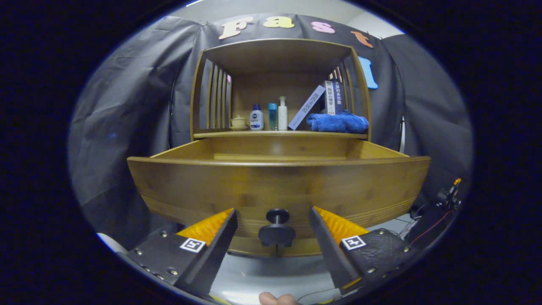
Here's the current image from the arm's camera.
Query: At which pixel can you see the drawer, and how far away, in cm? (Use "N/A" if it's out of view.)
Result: column 277, row 186, 14.1 cm
